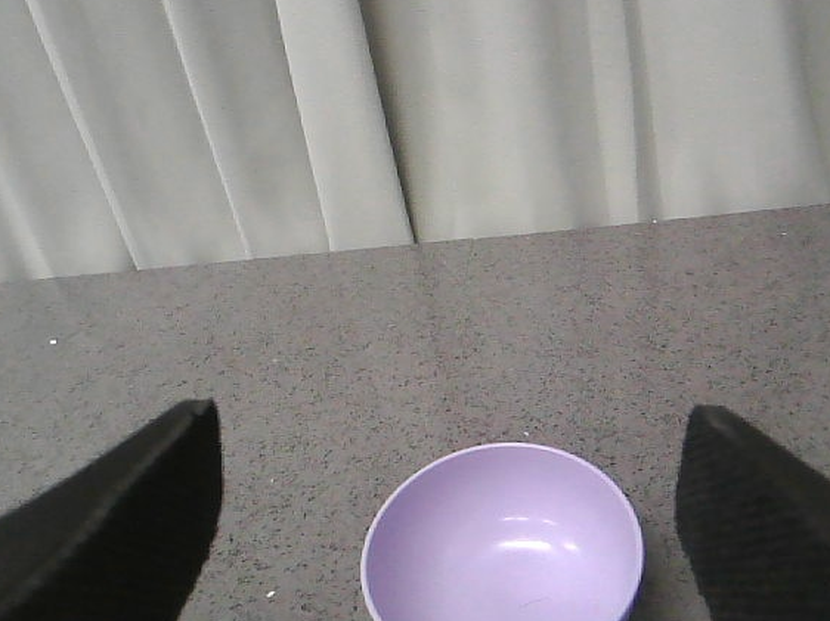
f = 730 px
<question>gripper pushed 4 inches where it points... still short of the bowl at x=505, y=547?</question>
<answer>Yes</answer>
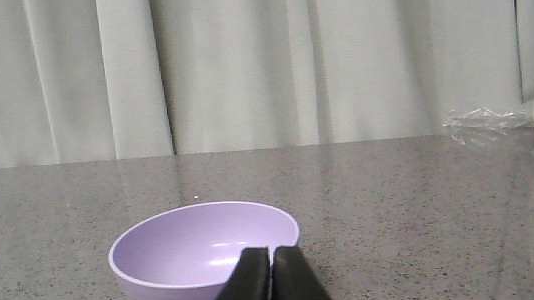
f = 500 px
<question>gripper pushed 5 inches where it points... still short of the bowl at x=174, y=260?</question>
<answer>Yes</answer>
